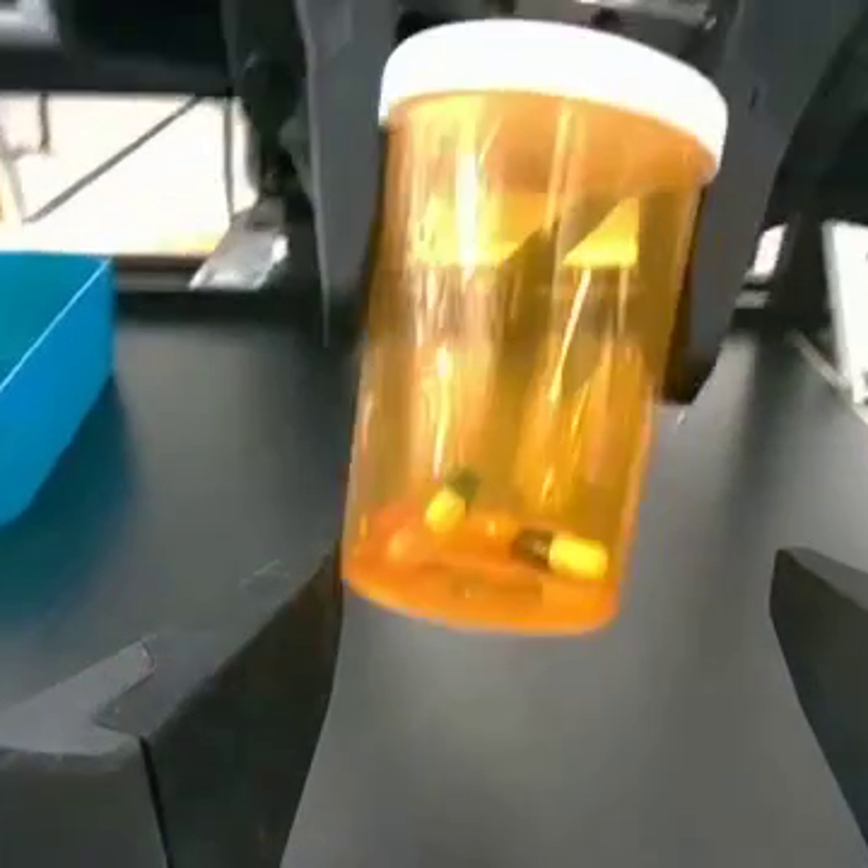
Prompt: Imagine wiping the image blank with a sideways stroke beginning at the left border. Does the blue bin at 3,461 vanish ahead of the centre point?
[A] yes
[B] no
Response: A

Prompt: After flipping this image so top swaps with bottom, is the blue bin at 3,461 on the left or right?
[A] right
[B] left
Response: B

